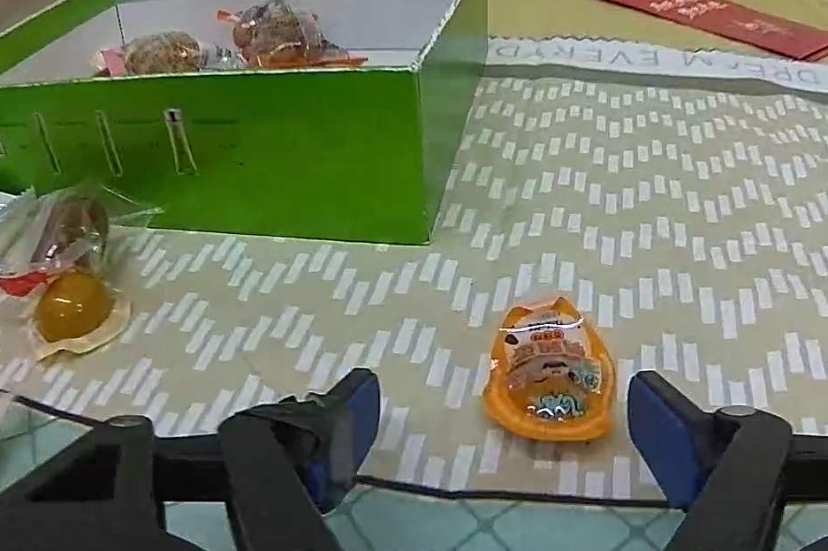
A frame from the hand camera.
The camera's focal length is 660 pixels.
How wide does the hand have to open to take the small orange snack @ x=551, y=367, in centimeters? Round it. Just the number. 3
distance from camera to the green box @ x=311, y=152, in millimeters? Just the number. 218
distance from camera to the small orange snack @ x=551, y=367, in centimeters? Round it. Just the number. 17
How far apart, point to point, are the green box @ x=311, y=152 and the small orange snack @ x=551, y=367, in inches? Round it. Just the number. 4
